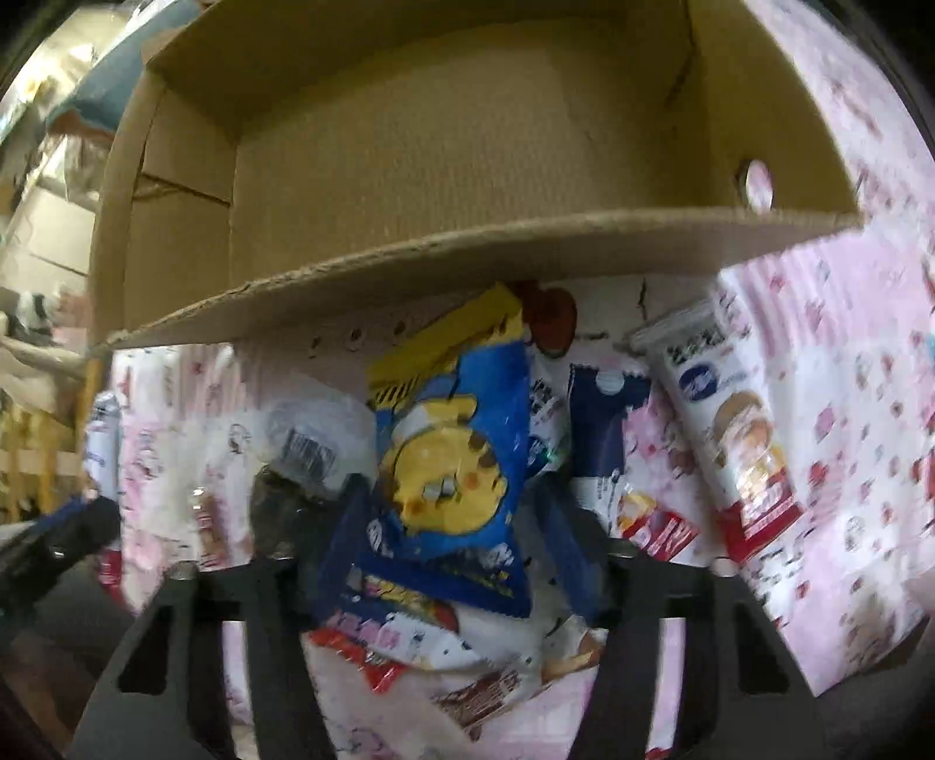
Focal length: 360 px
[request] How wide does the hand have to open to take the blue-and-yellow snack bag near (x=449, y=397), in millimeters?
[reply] 52 millimeters
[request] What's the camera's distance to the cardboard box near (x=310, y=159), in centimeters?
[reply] 16.9 centimeters
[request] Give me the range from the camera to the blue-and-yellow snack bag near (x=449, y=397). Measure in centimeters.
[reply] 10.7 centimeters
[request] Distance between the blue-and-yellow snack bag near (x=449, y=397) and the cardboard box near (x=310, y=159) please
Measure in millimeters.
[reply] 172 millimeters
